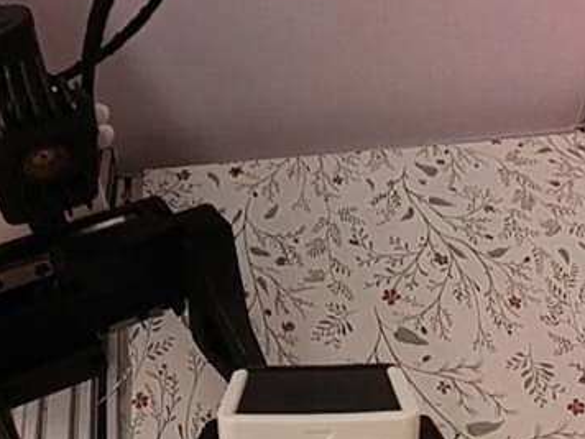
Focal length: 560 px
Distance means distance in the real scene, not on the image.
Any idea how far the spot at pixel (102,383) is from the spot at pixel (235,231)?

Roughly 22.0 cm.

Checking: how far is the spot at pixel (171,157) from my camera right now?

Roughly 72.9 cm.

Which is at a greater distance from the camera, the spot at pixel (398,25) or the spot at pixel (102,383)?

The spot at pixel (398,25).

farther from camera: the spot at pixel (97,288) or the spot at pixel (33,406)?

The spot at pixel (33,406).

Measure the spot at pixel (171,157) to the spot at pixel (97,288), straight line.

Roughly 53.3 cm.

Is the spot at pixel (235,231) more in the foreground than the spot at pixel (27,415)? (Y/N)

N.

